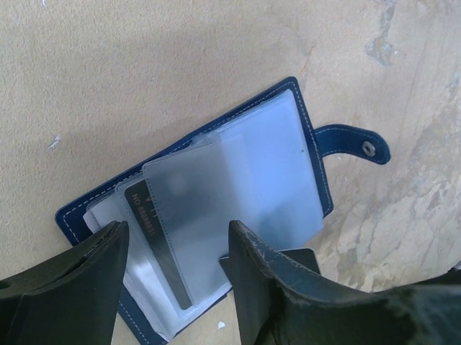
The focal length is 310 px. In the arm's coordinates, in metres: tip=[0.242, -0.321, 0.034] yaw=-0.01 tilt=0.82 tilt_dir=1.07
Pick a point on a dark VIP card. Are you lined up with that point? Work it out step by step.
Dark VIP card: at (136, 192)
Going straight down, the gripper lands at: (165, 220)
Offset right in the picture ≈ -0.015 m
Offset up in the picture ≈ 0.016 m
Picture right, in the arm's axes = (cos(yaw), sin(yaw)) = (cos(-0.01), sin(-0.01)) = (1.000, -0.010)
Picture up, in the arm's axes = (-sin(yaw), cos(yaw)) = (0.010, 1.000)
Move = offset right × picture right + offset up × picture up = -0.015 × (1.000, -0.010) + 0.016 × (0.010, 1.000) = (-0.015, 0.016) m
Goal = tip + move = (0.242, -0.321) + (-0.015, 0.016) = (0.227, -0.305) m
Length of the move = √((-0.015)² + 0.016²) = 0.022 m
Lined up (within 0.02 m)? 0.022 ≥ 0.02, so no
